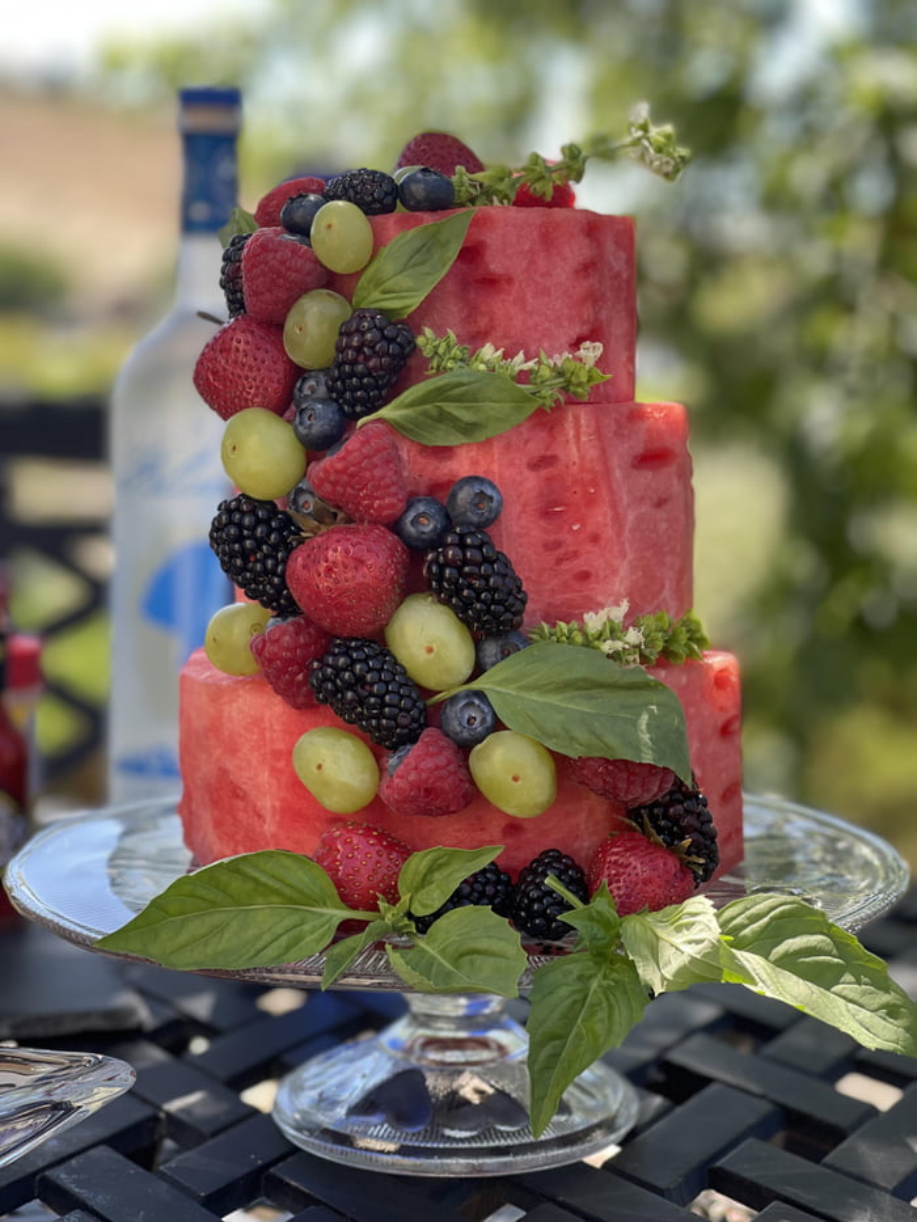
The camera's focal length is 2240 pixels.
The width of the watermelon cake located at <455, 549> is 133 mm.
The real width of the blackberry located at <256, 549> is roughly 24 mm.
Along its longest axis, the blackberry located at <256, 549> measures 35 mm.
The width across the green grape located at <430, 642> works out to 20 mm.
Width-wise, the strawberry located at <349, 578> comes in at 32 mm.
